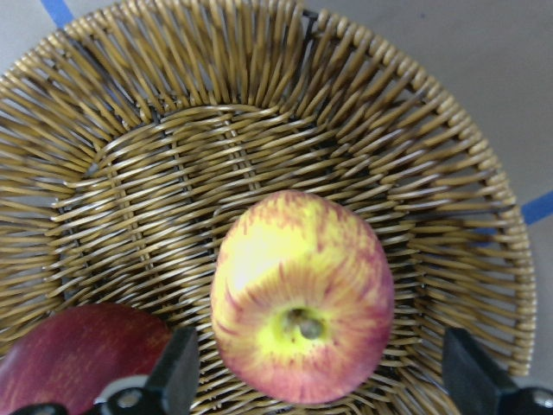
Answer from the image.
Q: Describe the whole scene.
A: A round brown wicker basket sits on a grey surface with bits of blue line showing around it. Inside it are a red and yellow apple near the middle and a dark red apple at the lower left. Two dark gripper fingers reach in from the bottom of the view.
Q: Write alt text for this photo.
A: Two apples in a woven basket, seen from above between a gripper's dark fingers.
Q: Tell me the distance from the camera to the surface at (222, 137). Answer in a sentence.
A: I'd estimate 19.0 cm.
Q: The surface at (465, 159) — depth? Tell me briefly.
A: 16.1 cm or so.
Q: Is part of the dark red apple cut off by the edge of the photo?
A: Yes, the dark red apple runs past the edge of the photo.
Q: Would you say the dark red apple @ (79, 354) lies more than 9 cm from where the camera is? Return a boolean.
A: True
